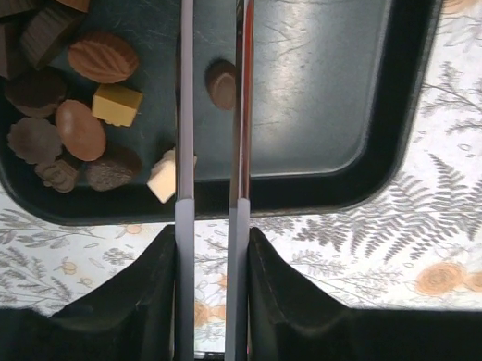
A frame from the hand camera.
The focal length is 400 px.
<question>need distance the chocolate at (x=36, y=91) to the shallow black plastic tray at (x=346, y=6)</question>
<answer>169 millimetres or so.</answer>
<question>Would a ruler show the chocolate at (x=36, y=91) as wider than 10 millimetres?</question>
<answer>yes</answer>
